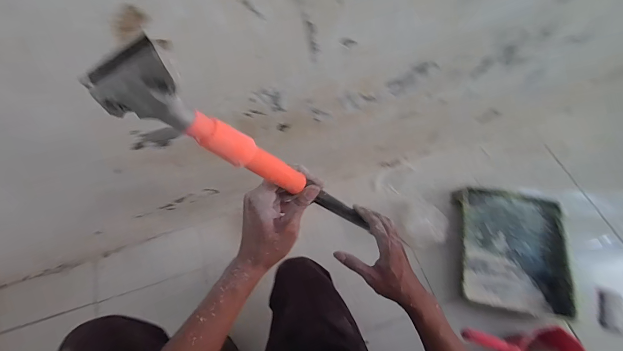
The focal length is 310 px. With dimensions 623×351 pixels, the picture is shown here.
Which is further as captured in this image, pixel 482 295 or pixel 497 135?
pixel 497 135

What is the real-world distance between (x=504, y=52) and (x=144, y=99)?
80.3cm

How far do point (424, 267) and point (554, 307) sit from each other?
339 millimetres

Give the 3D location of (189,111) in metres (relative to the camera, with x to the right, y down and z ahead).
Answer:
(-0.094, -0.049, 0.240)

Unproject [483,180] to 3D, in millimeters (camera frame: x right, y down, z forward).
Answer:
(569, 16, 1033)

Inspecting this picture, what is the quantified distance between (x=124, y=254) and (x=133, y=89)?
88.4 centimetres

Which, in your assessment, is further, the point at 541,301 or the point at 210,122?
the point at 541,301

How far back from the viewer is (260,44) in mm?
484

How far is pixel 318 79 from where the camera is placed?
59.4cm

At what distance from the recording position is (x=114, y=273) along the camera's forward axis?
35.60 inches

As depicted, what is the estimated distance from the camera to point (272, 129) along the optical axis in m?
0.68

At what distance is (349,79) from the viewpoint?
0.63 metres

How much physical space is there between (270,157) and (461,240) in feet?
2.46

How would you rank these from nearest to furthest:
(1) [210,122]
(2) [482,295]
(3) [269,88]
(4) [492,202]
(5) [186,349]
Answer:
(1) [210,122] < (5) [186,349] < (3) [269,88] < (2) [482,295] < (4) [492,202]

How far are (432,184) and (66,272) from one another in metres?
1.13

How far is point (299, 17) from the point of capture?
47.4 centimetres

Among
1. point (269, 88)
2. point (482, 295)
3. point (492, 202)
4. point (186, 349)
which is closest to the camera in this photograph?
point (186, 349)

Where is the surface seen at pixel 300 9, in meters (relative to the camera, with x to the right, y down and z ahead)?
(-0.016, -0.246, 0.463)

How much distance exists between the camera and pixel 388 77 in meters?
0.67

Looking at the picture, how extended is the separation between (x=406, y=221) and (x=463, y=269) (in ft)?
0.63

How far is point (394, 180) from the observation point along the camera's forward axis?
101.1cm

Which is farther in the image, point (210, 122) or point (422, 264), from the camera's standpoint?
point (422, 264)

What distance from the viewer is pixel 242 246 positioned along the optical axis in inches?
14.87
